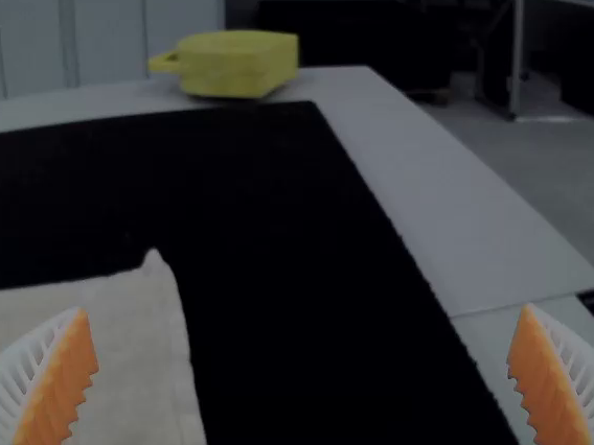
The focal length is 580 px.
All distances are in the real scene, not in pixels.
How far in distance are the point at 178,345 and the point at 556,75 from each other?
4.09m

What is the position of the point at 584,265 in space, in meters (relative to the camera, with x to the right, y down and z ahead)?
(0.283, 0.042, 0.503)

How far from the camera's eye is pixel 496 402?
1.124 ft

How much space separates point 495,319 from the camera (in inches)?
17.13

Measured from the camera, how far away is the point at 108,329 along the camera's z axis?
15.86 inches

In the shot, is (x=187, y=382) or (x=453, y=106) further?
(x=453, y=106)

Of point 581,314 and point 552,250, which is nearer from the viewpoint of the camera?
point 581,314

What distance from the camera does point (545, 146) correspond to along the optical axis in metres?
2.92

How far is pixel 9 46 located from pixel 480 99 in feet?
9.96

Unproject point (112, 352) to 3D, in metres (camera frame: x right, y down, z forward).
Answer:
(-0.129, 0.091, 0.380)

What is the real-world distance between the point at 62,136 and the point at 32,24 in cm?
282.0

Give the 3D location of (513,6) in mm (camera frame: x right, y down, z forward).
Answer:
(1252, -1252, 2895)

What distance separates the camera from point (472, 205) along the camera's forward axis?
24.26 inches

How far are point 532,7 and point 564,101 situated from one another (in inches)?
39.24

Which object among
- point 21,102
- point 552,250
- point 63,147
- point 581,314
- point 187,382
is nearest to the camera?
point 187,382

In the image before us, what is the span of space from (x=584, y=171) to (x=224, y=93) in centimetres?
237.9

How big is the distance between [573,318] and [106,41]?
10.894ft

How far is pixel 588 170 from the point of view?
2677 millimetres

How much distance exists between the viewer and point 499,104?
333.3cm

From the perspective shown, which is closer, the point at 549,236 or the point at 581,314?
the point at 581,314

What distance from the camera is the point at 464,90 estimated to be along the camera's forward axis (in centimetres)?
379.7

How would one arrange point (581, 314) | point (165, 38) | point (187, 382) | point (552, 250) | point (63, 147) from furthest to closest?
point (165, 38), point (63, 147), point (552, 250), point (581, 314), point (187, 382)

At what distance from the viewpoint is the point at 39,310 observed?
16.43 inches
